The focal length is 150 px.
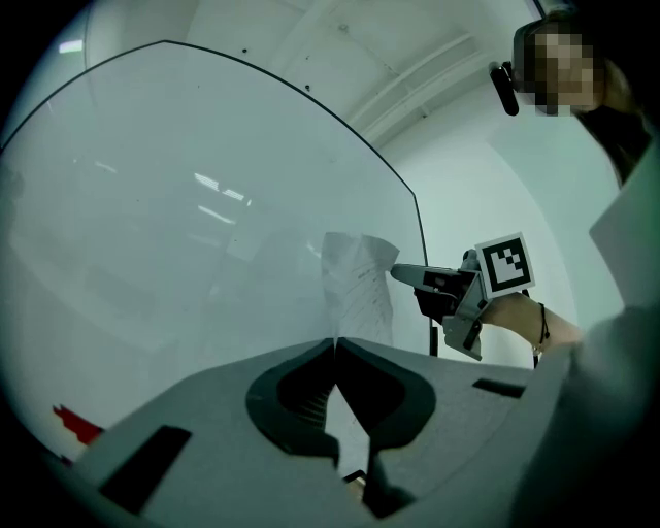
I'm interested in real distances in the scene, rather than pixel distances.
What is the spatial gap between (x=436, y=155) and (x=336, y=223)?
1.64 metres

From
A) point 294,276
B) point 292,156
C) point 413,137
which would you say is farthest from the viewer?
point 413,137

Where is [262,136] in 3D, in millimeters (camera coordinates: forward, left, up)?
(161, 90, 166)

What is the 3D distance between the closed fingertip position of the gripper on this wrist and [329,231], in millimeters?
125

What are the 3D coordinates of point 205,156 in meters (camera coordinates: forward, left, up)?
(0.113, 0.127, 0.109)

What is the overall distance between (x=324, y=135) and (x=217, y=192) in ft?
0.78

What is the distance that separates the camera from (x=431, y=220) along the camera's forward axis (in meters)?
1.00

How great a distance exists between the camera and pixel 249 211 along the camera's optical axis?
0.13 m

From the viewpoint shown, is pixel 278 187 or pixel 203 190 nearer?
pixel 203 190

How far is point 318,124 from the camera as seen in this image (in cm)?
24.6

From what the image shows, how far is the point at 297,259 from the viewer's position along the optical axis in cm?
15.5

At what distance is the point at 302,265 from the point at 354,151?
0.30 m

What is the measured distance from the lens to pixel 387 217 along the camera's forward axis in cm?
30.3

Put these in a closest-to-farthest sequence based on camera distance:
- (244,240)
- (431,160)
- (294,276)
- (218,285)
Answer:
(218,285), (244,240), (294,276), (431,160)

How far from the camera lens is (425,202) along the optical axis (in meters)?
1.09

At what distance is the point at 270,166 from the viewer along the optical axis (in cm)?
16.0

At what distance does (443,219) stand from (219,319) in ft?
4.06

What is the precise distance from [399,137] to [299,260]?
241.2 centimetres

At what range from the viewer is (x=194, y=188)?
4.10 inches

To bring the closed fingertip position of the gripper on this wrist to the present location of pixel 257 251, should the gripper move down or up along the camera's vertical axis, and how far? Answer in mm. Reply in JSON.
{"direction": "up", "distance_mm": 64}

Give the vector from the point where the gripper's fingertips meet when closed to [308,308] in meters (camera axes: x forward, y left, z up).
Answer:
(0.040, 0.030, 0.008)

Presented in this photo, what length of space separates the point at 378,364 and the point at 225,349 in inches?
4.24

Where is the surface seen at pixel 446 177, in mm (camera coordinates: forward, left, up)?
(980, -912, 681)

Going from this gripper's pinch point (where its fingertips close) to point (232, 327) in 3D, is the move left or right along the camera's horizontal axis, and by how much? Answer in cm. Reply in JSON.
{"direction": "left", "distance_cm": 8.4}

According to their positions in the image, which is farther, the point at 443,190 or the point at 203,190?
the point at 443,190

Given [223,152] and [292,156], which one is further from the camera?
[292,156]

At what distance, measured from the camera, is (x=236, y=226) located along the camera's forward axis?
0.12 meters
